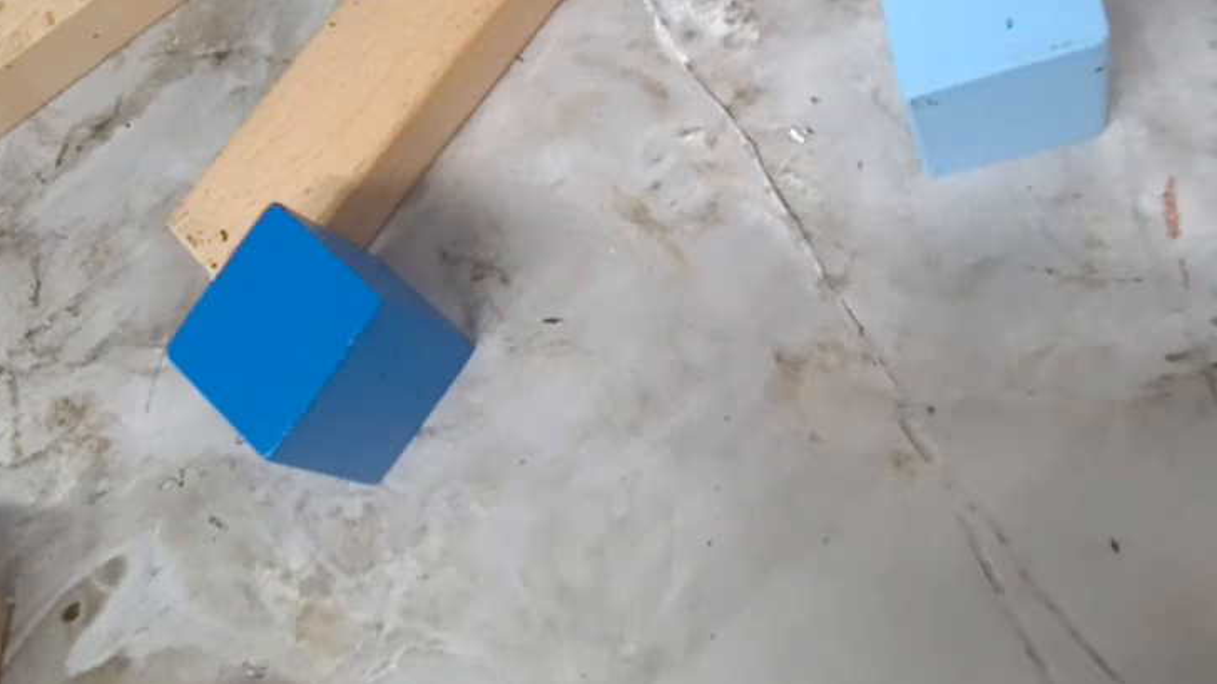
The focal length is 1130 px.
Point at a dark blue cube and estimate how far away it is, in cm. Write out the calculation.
Location: (323, 358)
Edge pixels: (214, 279), (419, 429)
Span in pixels = sqrt((419 - 214)**2 + (429 - 279)**2) = 254 px
True span ~ 4.0 cm
Depth = focal length * true span / span in pixels = 1130 * 4.0 / 254 = 17.8 cm
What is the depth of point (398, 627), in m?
0.191
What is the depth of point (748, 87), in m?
0.199
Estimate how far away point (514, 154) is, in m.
0.209
